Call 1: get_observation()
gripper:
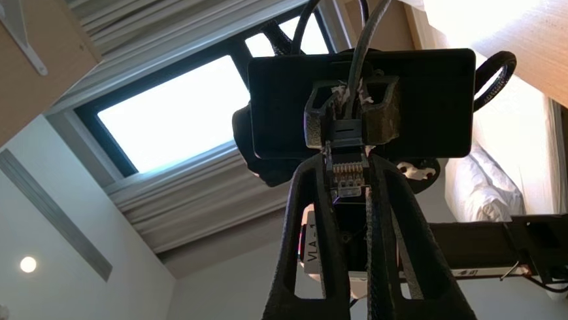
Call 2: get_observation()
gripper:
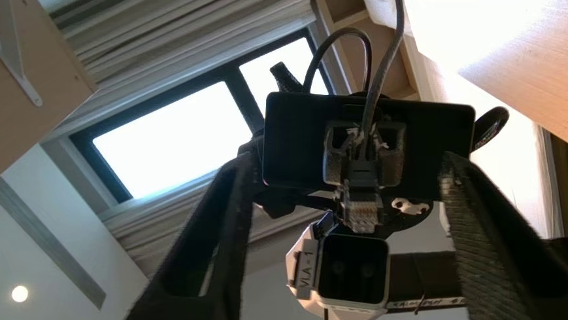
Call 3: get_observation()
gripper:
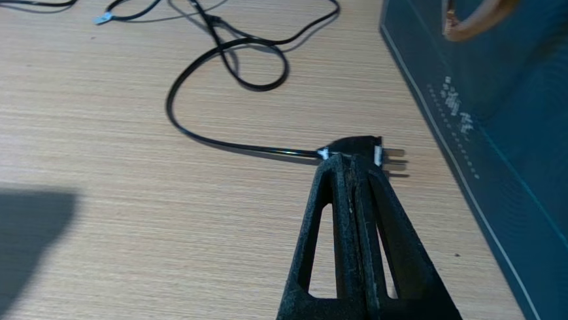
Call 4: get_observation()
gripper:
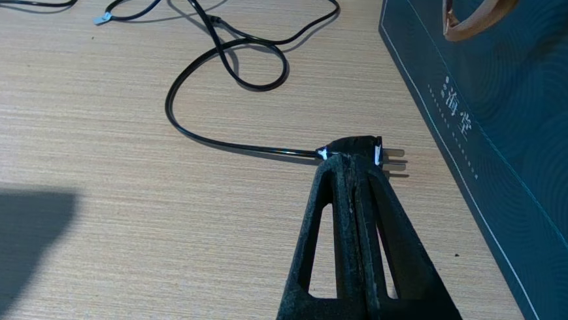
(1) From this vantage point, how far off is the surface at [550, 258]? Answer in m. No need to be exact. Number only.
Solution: 0.2
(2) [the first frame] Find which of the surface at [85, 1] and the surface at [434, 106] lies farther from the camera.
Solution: surface at [85, 1]
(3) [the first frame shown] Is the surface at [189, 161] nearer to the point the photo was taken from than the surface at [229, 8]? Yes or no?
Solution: no
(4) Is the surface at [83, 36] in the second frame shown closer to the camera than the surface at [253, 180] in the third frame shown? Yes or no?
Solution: no
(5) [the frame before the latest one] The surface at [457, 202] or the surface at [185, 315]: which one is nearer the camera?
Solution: surface at [185, 315]
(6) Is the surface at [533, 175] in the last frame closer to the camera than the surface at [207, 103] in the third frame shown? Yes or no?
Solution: yes
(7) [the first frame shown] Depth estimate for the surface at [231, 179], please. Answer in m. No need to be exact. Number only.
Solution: 3.2
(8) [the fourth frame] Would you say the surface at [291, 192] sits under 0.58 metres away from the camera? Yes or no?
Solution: yes
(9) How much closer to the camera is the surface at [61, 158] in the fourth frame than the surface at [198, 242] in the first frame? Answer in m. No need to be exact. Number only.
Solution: 3.1
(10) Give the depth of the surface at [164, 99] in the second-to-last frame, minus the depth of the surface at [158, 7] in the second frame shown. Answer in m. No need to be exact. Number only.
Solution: -2.3
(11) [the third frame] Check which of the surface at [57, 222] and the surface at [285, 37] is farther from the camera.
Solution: surface at [285, 37]
